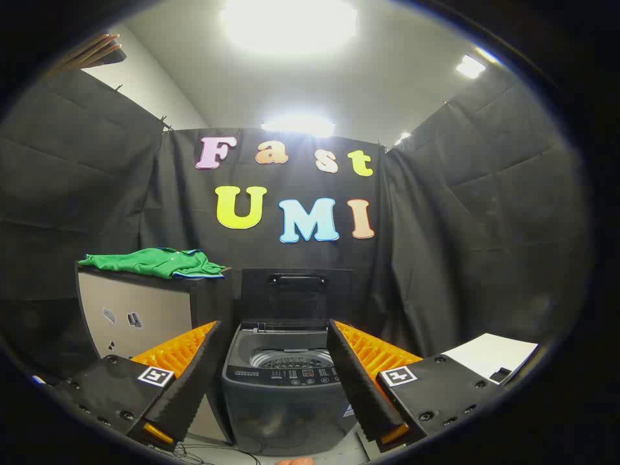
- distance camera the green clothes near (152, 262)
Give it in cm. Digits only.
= 34.0
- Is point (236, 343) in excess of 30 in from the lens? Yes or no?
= no
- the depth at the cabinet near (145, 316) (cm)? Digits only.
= 30.7
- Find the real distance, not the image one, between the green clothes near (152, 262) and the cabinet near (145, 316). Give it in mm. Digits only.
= 139
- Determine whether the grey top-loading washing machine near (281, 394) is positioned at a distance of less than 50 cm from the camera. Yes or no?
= yes
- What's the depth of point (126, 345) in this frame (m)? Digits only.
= 0.278
